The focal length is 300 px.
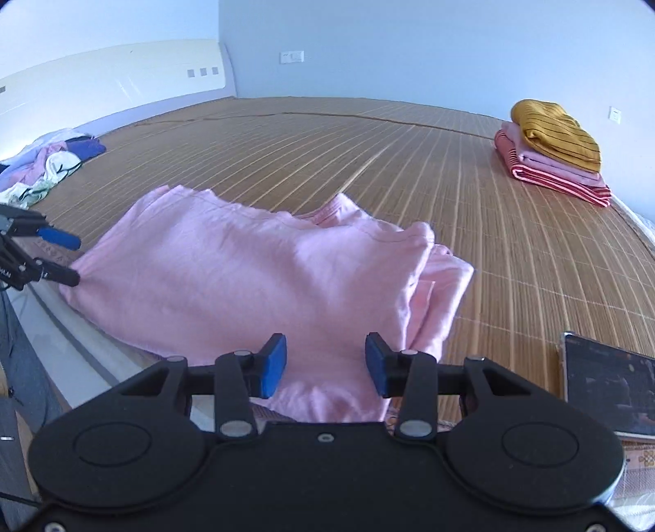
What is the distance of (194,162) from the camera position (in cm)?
49.0

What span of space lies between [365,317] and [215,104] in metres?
1.813

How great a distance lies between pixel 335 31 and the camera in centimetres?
147.1

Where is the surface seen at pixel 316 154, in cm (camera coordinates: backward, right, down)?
(-49.1, -1.6, -19.1)

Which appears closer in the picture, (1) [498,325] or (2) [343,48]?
(1) [498,325]

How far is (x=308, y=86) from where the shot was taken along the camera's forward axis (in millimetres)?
1752

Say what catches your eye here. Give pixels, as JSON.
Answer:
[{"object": "dark tablet", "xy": [610, 388]}]

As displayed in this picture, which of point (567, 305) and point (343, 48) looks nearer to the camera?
point (567, 305)

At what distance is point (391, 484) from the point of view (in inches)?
1.57

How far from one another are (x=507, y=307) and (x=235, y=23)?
8.012 feet

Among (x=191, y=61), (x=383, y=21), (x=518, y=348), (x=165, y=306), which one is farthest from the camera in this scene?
(x=191, y=61)

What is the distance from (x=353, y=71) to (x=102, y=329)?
75.51 inches

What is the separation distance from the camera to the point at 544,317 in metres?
0.187

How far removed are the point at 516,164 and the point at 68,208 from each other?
0.776 meters

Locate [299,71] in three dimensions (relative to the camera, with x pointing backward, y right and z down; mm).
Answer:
(-1711, -174, -1294)

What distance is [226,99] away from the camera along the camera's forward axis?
1.830m

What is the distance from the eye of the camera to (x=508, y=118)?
1.394 metres

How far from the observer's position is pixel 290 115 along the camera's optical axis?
0.929 meters
